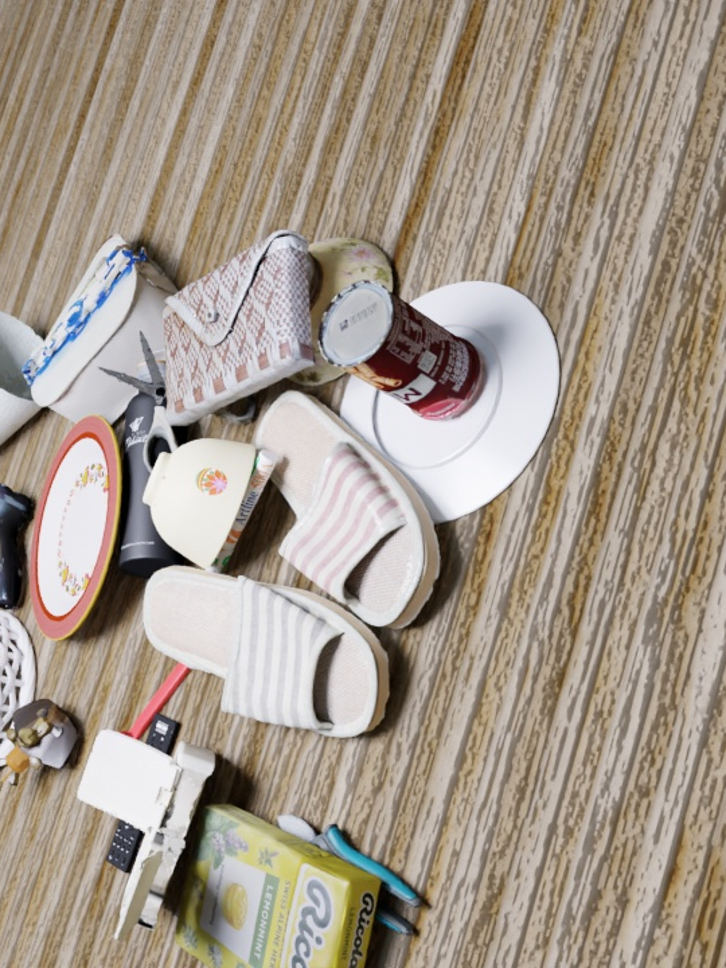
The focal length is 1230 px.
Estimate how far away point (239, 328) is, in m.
1.065
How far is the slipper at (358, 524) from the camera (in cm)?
101.8
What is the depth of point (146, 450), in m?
1.163
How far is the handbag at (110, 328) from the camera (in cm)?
131.8
